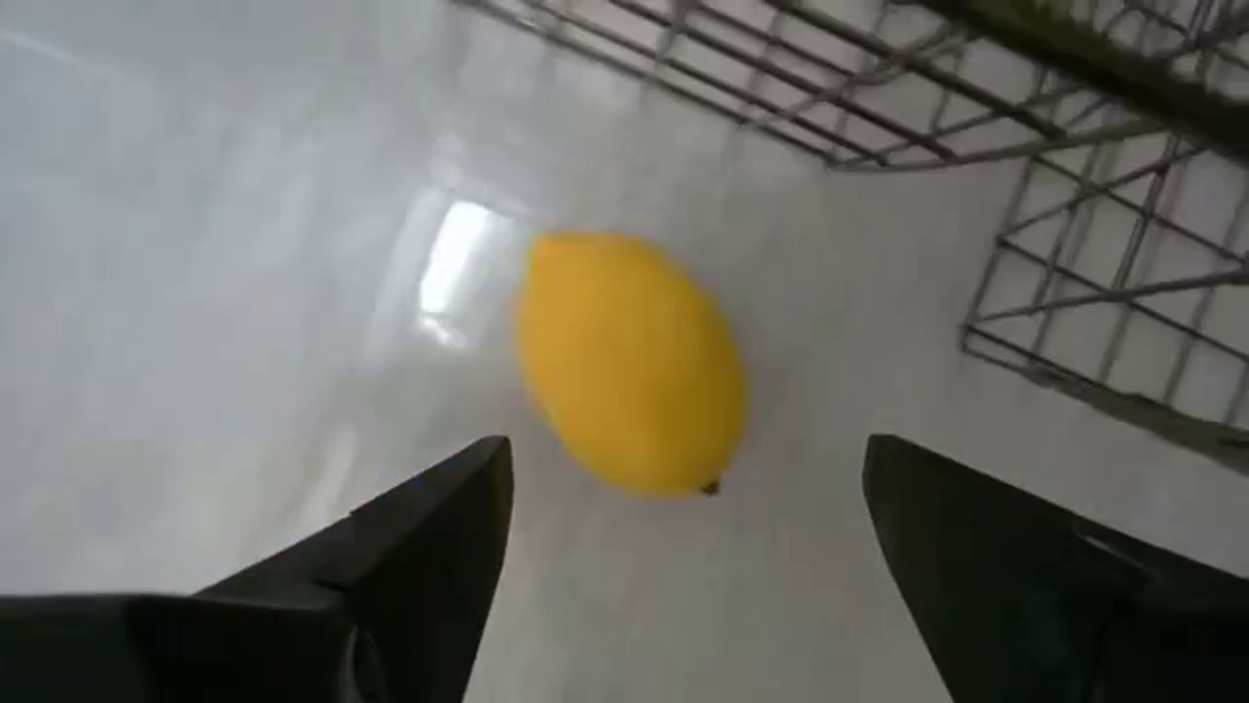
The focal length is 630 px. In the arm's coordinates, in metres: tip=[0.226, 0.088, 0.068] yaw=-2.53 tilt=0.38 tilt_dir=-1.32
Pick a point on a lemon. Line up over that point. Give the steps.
Lemon: pixel (629, 366)
Going straight down, the gripper lands at: (652, 440)
Gap right in the picture ≈ -0.005 m
Gap up in the picture ≈ 0.017 m
Picture right, in the arm's axes = (cos(yaw), sin(yaw)) = (cos(-2.53), sin(-2.53)) = (-0.819, -0.574)
Picture up, in the arm's axes = (-sin(yaw), cos(yaw)) = (0.574, -0.819)
Move = gap right · picture right + gap up · picture up = -0.005 · (-0.819, -0.574) + 0.017 · (0.574, -0.819) = (0.014, -0.011) m
New position = tip + move = (0.226, 0.088) + (0.014, -0.011) = (0.240, 0.077) m
Length of the move = √(0.014² + (-0.011)²) = 0.018 m
Already lined up (within 0.02 m)? 0.018 < 0.02, so yes
